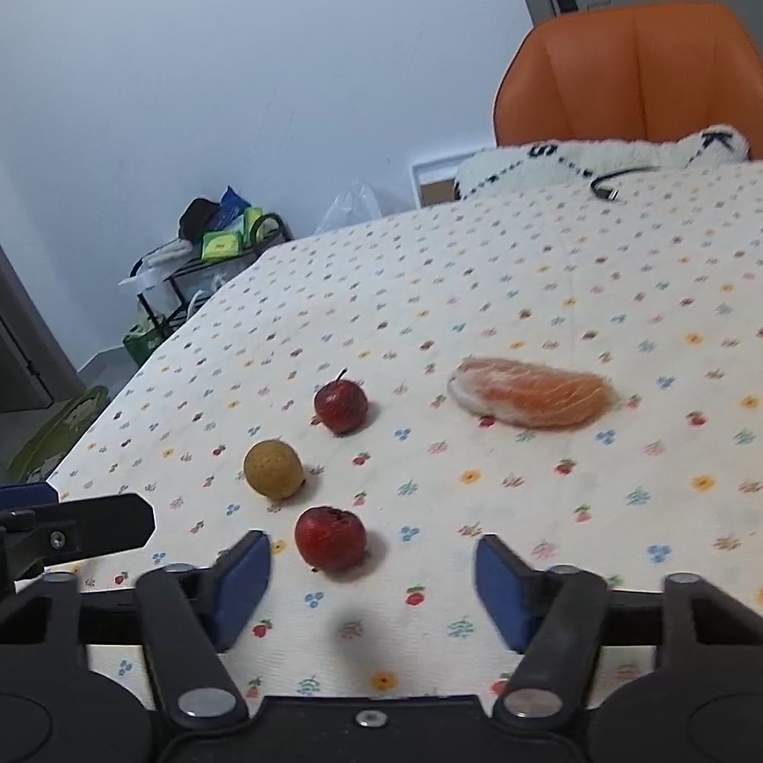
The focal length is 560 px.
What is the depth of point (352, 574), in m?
0.191
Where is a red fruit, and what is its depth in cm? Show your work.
Location: (328, 535)
Edge pixels: (294, 539), (366, 539)
Apparent span = 366 − 294 = 72 px
Physical span ≈ 2.5 cm
Depth = focal length × physical span / apparent span = 560 × 2.5 / 72 = 19.4 cm
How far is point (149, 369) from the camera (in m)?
0.414
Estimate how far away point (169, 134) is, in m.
1.751
